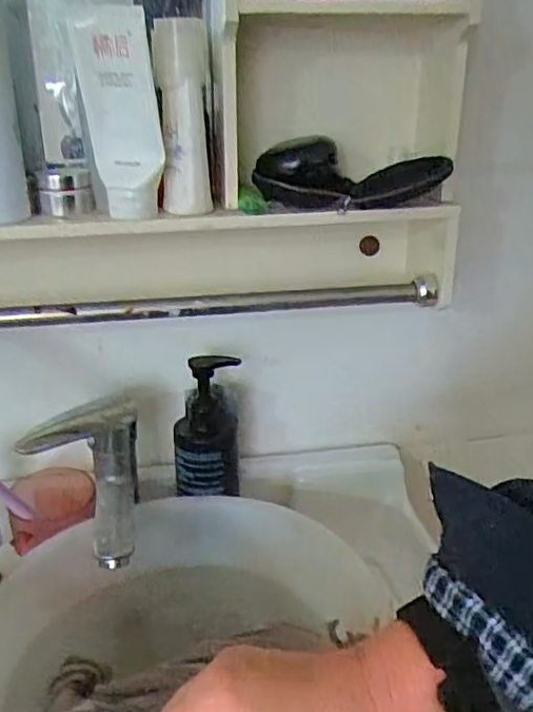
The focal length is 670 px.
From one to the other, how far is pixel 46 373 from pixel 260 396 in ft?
0.70

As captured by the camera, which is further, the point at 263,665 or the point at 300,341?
the point at 300,341

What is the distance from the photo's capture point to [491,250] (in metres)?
0.68

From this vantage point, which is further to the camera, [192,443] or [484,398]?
[484,398]

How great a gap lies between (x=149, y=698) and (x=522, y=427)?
0.53m

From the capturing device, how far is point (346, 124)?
0.74 m

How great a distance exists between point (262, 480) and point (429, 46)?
45.3 cm

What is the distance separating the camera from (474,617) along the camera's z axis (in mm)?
301

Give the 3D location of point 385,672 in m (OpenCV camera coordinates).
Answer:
(0.053, 0.142, 0.303)

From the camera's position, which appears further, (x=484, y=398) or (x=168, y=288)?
(x=484, y=398)

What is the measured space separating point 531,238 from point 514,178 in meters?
0.07

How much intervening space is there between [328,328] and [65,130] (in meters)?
0.30

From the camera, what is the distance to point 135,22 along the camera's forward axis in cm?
44.0

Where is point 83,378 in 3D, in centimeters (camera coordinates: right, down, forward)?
(-17.8, 2.1, 64.9)

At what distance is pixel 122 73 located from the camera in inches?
18.05

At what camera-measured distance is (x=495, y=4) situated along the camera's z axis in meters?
0.57

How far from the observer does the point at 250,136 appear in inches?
30.10

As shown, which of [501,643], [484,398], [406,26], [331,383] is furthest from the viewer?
[484,398]

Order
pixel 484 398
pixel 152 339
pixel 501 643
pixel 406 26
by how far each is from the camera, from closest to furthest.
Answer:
pixel 501 643
pixel 406 26
pixel 152 339
pixel 484 398

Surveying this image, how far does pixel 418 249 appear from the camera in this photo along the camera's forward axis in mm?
653

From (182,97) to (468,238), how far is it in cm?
32.7

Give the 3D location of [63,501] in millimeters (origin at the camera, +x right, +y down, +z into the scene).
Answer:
(-199, 143, 659)

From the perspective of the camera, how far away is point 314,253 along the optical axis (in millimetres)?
648
